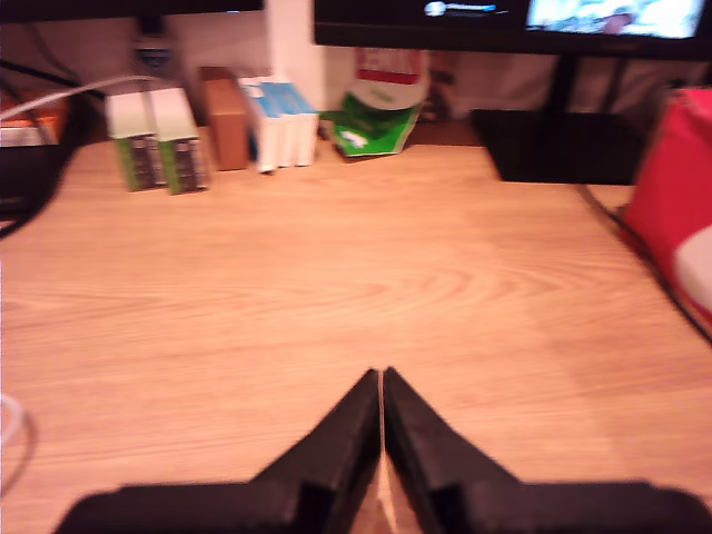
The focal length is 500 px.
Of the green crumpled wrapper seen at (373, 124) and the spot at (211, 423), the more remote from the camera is the green crumpled wrapper seen at (373, 124).
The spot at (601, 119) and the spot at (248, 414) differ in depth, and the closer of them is the spot at (248, 414).
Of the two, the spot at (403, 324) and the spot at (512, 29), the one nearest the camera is the spot at (403, 324).
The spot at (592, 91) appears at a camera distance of 613 mm.
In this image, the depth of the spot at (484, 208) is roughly 444 mm.
